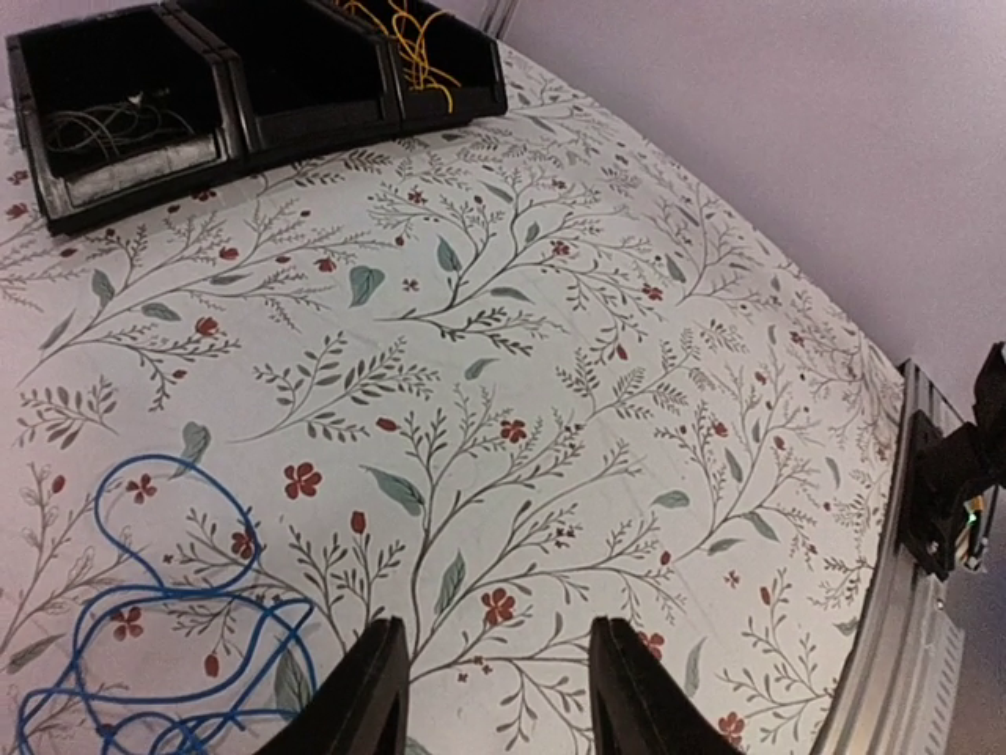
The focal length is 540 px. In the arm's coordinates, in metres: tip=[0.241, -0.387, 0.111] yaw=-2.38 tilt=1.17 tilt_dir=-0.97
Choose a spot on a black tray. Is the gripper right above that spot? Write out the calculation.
Black tray: pixel (102, 58)
Spot straight below the gripper: (393, 687)
Gap right in the image ~ -0.284 m
Gap up in the image ~ 0.324 m
Image right, in the arm's axes = (cos(yaw), sin(yaw)) = (cos(-2.38), sin(-2.38)) = (-0.724, -0.690)
Image up, in the arm's axes = (-sin(yaw), cos(yaw)) = (0.690, -0.724)
Move = gap right * image right + gap up * image up = -0.284 * (-0.724, -0.690) + 0.324 * (0.690, -0.724) = (0.429, -0.039) m
Target = tip + move = (0.241, -0.387) + (0.429, -0.039) = (0.670, -0.426) m
Length of the move = sqrt(0.429**2 + (-0.039)**2) = 0.431 m
Lined up (within 0.02 m)? 0.431 >= 0.02, so no
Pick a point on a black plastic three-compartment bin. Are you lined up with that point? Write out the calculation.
Black plastic three-compartment bin: pixel (257, 118)
Spot straight below the gripper: (393, 687)
Gap right in the image ~ -0.132 m
Gap up in the image ~ 0.270 m
Image right, in the arm's axes = (cos(yaw), sin(yaw)) = (cos(-2.38), sin(-2.38)) = (-0.724, -0.690)
Image up, in the arm's axes = (-sin(yaw), cos(yaw)) = (0.690, -0.724)
Move = gap right * image right + gap up * image up = -0.132 * (-0.724, -0.690) + 0.270 * (0.690, -0.724) = (0.282, -0.104) m
Target = tip + move = (0.241, -0.387) + (0.282, -0.104) = (0.523, -0.491) m
Length of the move = sqrt(0.282**2 + (-0.104)**2) = 0.301 m
Lined up (within 0.02 m)? 0.301 >= 0.02, so no
